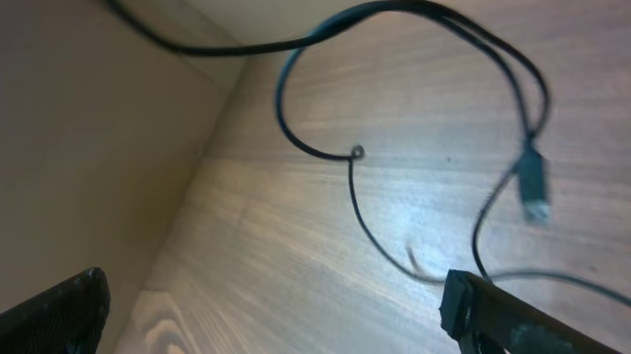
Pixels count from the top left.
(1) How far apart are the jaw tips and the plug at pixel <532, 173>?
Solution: 29.0 cm
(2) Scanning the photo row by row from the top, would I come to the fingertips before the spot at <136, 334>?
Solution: yes
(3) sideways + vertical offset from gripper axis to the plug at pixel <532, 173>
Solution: 20.9 cm to the right; 6.3 cm down
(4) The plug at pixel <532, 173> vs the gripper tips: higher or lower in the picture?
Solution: higher
